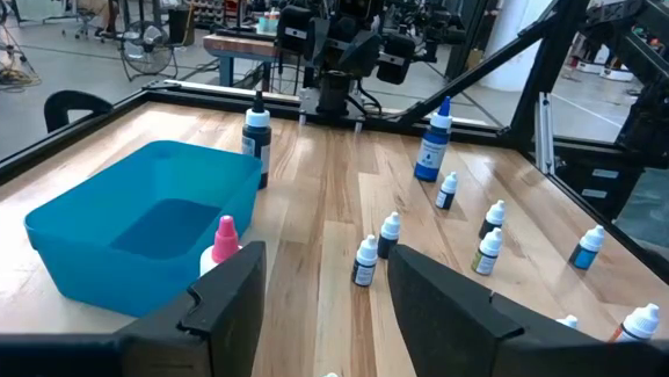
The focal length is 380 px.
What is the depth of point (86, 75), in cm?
364.5
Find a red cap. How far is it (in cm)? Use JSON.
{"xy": [226, 238], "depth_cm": 19.5}
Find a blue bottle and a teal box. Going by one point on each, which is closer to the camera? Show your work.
Blue bottle: pixel (435, 139), depth ≈ 51.5 cm
Teal box: pixel (121, 234), depth ≈ 36.2 cm
Comparison: 36.2 < 51.5
Closer: teal box
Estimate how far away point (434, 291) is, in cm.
8.0
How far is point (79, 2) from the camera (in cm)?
452.8
